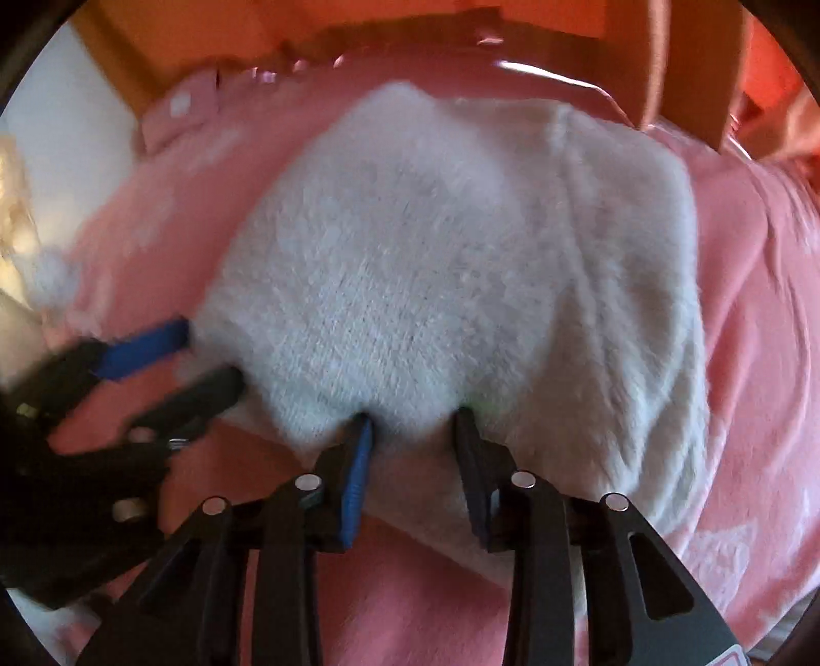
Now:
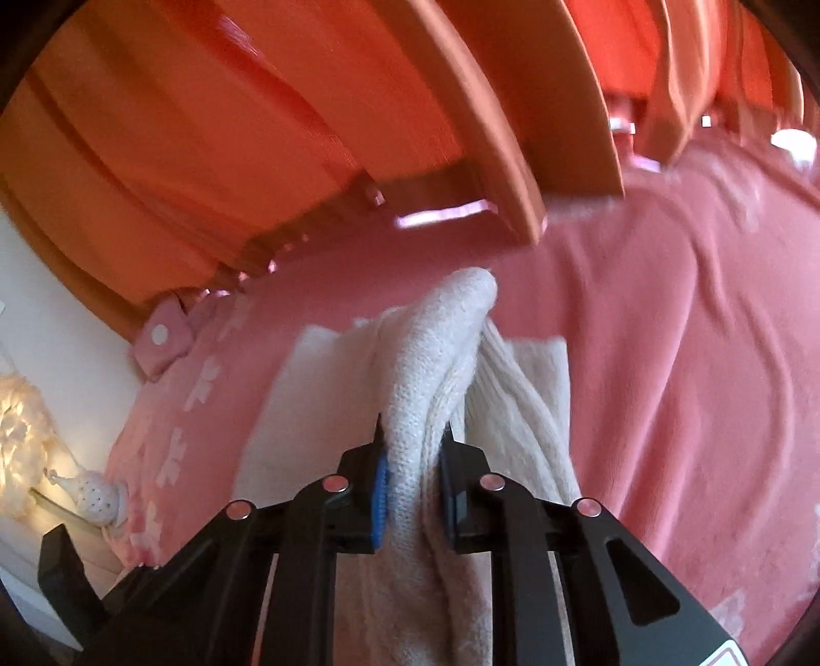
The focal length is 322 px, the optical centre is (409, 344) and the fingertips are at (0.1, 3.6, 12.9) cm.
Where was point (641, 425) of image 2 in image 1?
[720, 310]
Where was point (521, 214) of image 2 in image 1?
[642, 104]
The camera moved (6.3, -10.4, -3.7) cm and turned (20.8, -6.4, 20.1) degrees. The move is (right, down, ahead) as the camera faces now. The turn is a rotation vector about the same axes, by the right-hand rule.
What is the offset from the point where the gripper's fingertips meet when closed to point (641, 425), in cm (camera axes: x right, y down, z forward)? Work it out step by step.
Same point in image 1: (720, 310)
Lens distortion: too large to triangulate
Depth ~ 16.3 cm
Right of the camera ~ 15.0 cm
Down from the camera ~ 5.2 cm
Offset = (right, down, depth) - fingertips = (15.0, 5.2, 16.3) - (0.1, 3.6, 12.9) = (14.9, 1.6, 3.4) cm
Between the fingers? no
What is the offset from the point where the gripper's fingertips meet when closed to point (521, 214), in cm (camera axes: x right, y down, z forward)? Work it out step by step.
Same point in image 1: (642, 104)
Lens distortion: too large to triangulate
Depth ~ 29.1 cm
Right of the camera ~ 11.2 cm
Down from the camera ~ -13.1 cm
Offset = (right, down, depth) - fingertips = (11.2, -13.1, 29.1) - (0.1, 3.6, 12.9) = (11.1, -16.7, 16.2) cm
Between the fingers? no
